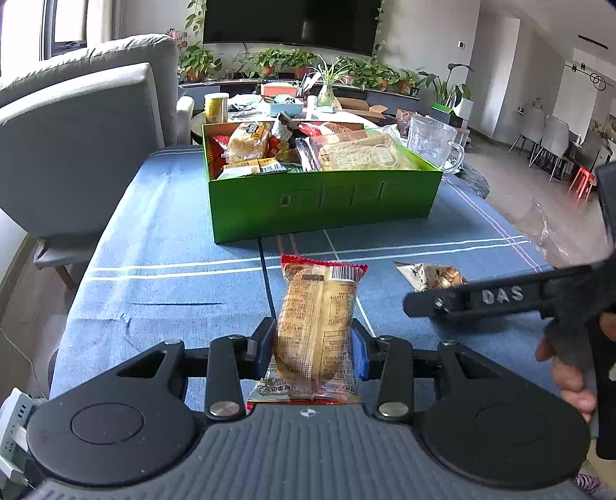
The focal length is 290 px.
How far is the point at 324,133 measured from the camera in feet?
1.25

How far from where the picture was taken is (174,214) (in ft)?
0.98

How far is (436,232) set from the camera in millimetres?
325

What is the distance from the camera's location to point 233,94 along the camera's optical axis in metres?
2.02

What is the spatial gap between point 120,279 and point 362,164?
0.27m

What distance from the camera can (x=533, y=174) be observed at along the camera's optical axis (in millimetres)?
2728

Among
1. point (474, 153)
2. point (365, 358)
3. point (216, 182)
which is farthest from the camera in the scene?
point (474, 153)

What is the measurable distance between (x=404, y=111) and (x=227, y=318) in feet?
9.15

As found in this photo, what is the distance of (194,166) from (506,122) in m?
4.56

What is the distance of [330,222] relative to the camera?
0.987 feet

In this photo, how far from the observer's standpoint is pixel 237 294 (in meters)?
0.22

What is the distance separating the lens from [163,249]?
0.833 ft

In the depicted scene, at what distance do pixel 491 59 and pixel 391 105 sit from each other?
215.4 centimetres

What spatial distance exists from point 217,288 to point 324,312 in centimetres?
11.9

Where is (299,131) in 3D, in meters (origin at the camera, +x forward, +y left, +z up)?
(0.326, 0.009, 0.152)

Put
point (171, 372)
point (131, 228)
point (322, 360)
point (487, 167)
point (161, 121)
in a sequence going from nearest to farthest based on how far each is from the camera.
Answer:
point (171, 372)
point (322, 360)
point (131, 228)
point (161, 121)
point (487, 167)

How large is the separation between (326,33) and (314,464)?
280.7 cm

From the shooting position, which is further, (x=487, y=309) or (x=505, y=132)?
(x=505, y=132)

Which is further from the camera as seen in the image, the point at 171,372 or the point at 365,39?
the point at 365,39

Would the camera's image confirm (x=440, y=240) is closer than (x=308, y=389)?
No

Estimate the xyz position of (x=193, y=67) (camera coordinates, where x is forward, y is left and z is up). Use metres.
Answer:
(1.754, 0.874, 1.471)

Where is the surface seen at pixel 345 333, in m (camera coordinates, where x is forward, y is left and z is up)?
(0.133, -0.018, -0.036)

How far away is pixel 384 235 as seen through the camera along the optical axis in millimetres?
306
